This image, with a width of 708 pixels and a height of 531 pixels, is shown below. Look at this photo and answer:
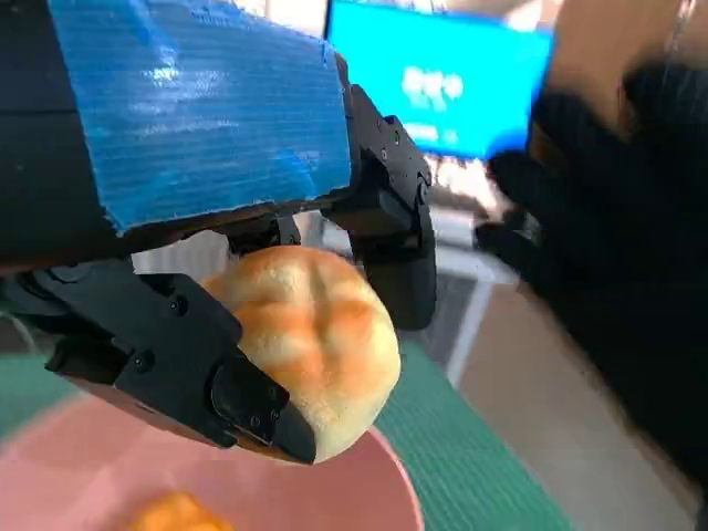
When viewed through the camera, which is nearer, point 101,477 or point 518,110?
point 101,477

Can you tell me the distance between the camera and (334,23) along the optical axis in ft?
3.519

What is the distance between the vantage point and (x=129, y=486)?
0.811ft

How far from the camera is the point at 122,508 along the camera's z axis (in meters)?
0.240

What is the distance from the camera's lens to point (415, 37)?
106.4cm

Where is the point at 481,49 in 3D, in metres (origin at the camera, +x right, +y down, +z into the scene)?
(0.317, -0.538, 1.058)

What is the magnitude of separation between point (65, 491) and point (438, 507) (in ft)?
0.799

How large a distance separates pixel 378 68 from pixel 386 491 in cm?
106.8

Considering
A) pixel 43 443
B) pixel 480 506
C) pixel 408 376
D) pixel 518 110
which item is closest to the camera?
pixel 43 443

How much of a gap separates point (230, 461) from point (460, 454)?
204mm

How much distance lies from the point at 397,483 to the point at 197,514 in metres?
0.115

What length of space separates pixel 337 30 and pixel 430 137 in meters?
0.354

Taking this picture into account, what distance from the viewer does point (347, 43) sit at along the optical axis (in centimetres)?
108.5

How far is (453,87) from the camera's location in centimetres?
109.4

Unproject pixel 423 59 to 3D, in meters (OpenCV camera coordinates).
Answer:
(0.176, -0.522, 1.078)

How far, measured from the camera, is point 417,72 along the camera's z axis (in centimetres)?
109.0

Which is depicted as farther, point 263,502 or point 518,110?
point 518,110

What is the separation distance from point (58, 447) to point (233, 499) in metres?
0.107

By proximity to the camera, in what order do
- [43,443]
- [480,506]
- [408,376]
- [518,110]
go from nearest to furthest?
[43,443] → [480,506] → [408,376] → [518,110]

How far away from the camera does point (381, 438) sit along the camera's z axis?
0.250 m

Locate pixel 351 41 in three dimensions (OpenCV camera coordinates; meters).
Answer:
(-0.003, -0.569, 1.082)

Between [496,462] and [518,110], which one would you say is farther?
[518,110]

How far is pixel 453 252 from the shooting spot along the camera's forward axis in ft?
3.462
